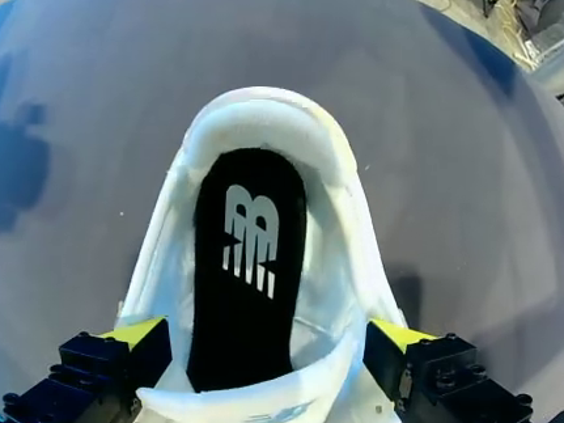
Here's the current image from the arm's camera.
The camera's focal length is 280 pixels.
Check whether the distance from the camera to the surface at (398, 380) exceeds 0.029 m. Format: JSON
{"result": true}
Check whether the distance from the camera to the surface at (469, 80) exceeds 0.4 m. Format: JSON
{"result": false}
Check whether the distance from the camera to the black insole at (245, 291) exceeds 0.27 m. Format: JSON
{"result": false}
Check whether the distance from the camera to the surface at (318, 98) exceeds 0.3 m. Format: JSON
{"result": false}
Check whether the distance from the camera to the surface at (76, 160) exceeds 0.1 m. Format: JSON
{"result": true}
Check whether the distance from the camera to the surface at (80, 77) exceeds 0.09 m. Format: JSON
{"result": true}
